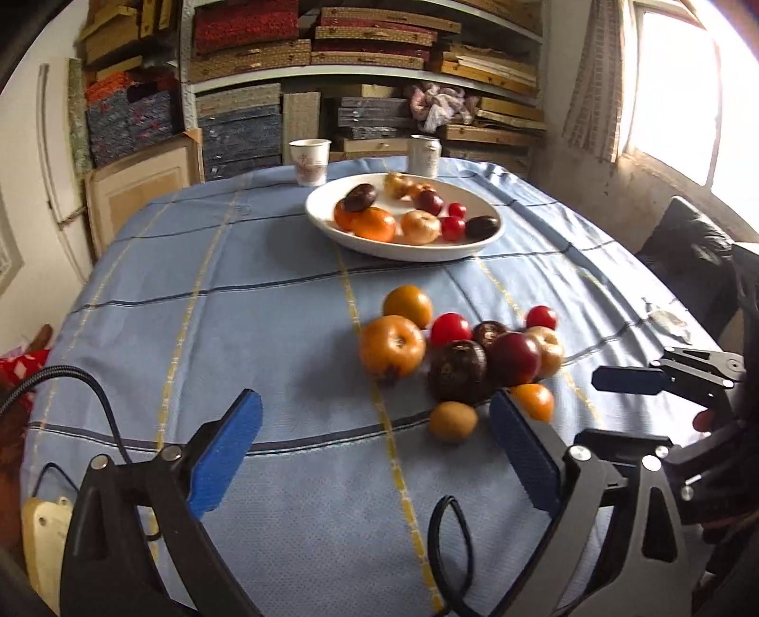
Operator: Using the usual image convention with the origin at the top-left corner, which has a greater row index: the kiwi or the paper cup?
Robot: The kiwi.
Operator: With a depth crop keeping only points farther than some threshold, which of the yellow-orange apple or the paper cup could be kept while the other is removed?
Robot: The paper cup.
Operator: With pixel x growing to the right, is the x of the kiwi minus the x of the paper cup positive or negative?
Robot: Positive.
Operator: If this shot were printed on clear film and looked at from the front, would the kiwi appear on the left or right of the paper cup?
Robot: Right.
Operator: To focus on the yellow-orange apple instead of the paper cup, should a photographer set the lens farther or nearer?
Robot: Nearer.
